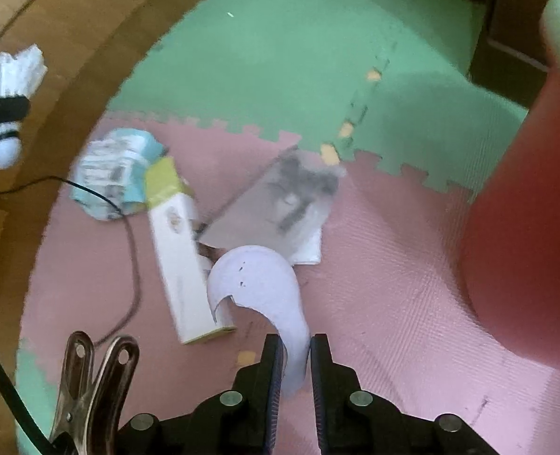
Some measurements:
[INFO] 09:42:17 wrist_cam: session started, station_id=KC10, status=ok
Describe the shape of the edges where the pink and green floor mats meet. Interlocking, jigsaw-like teeth
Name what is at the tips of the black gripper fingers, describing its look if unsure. A curved white object
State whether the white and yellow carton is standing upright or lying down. The carton is lying down on the mat.
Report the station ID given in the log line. The station ID is KC10.
Q: distance between the spot at (248, 139) and the crumpled wrapper seen at (117, 169)? roughly 0.197 meters
Depth reading at the pink floor mat seen at (392, 291)? Roughly 0.274 meters.
How far apart, point to point, are the red bin seen at (548, 254) and the pink floor mat seen at (392, 291)? Roughly 0.186 meters.
